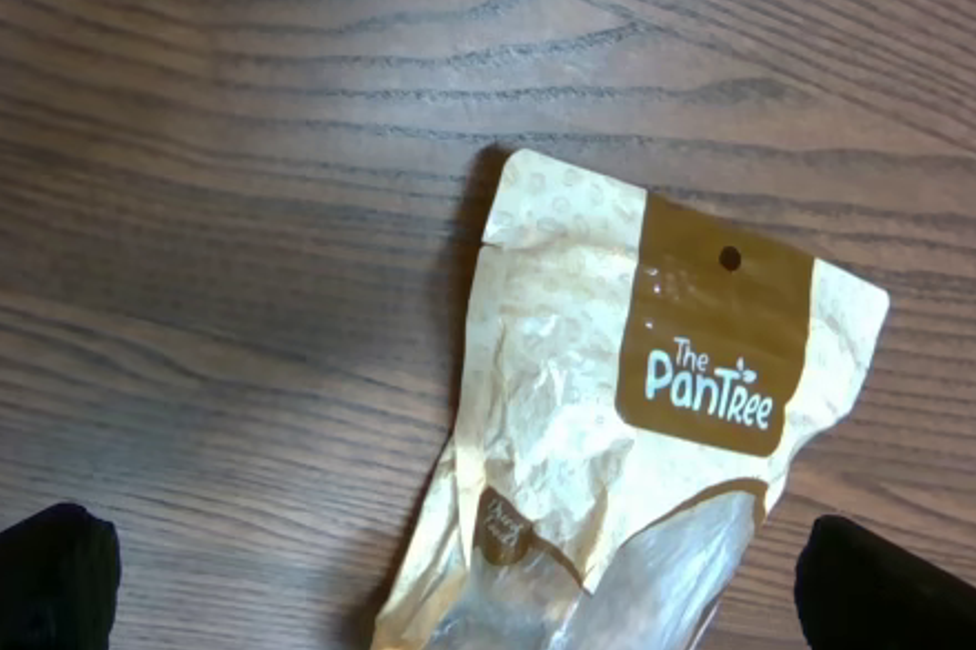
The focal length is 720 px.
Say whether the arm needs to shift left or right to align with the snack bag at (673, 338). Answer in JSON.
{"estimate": "right"}

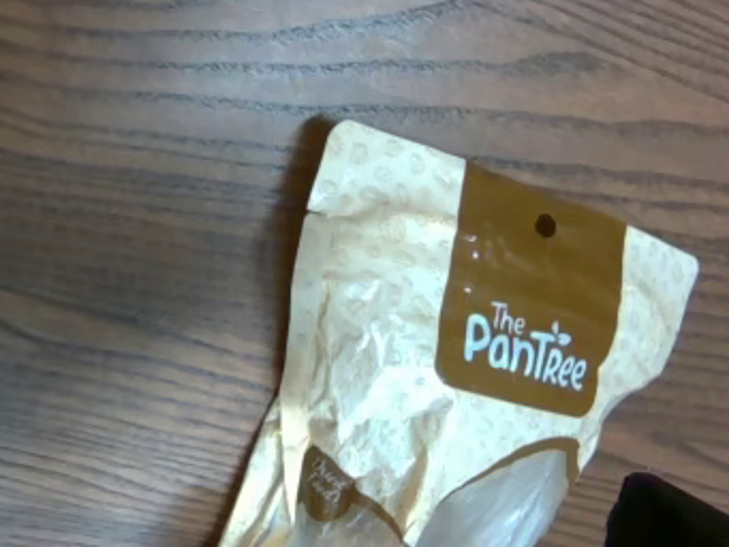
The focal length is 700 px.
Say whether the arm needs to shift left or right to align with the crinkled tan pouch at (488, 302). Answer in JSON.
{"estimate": "right"}

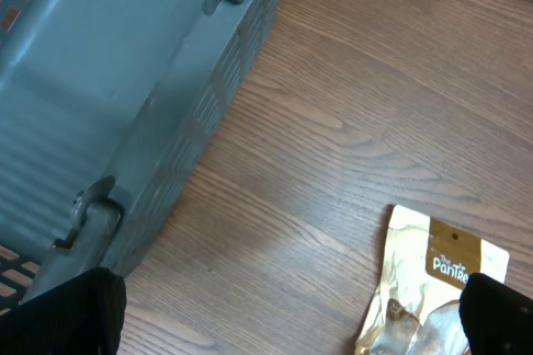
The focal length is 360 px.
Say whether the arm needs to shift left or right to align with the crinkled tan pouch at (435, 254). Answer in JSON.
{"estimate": "right"}

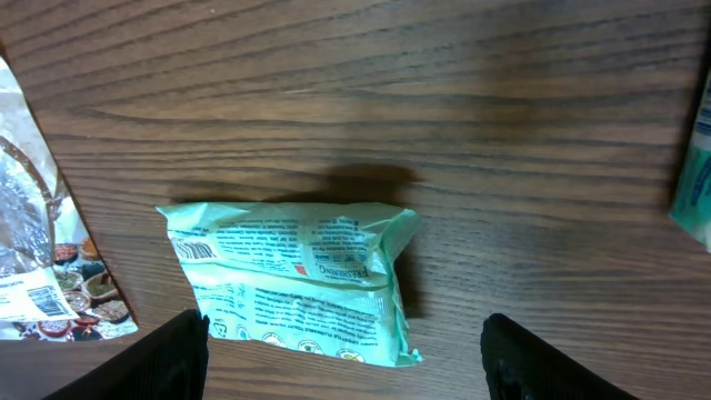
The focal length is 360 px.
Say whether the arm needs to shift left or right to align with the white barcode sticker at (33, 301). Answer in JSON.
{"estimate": "left"}

